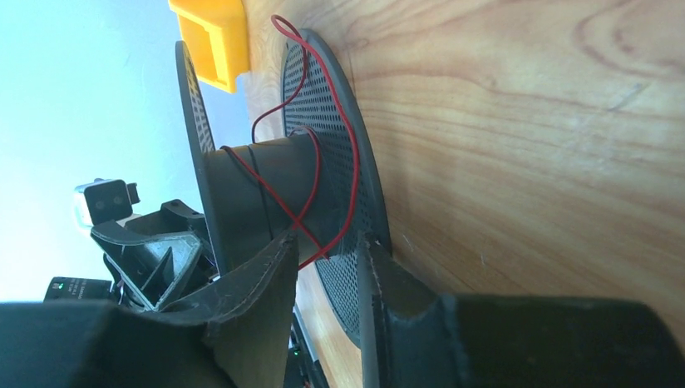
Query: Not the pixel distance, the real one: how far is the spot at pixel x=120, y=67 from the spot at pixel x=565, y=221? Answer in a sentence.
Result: Going straight from the spot at pixel x=120, y=67 to the spot at pixel x=565, y=221 covers 74.5 cm.
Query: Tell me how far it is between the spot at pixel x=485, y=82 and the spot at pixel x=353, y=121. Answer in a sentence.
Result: The real-world distance between the spot at pixel x=485, y=82 and the spot at pixel x=353, y=121 is approximately 7.5 cm.
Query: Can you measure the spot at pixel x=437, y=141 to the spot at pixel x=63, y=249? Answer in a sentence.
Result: Measured in 3D, the distance from the spot at pixel x=437, y=141 to the spot at pixel x=63, y=249 is 81.8 cm.
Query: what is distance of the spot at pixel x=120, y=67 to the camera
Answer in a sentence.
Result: By my estimate, the spot at pixel x=120, y=67 is 62.4 cm from the camera.
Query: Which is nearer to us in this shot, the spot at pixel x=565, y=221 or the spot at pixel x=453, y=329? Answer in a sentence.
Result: Of the spot at pixel x=565, y=221 and the spot at pixel x=453, y=329, the camera is closer to the spot at pixel x=453, y=329.
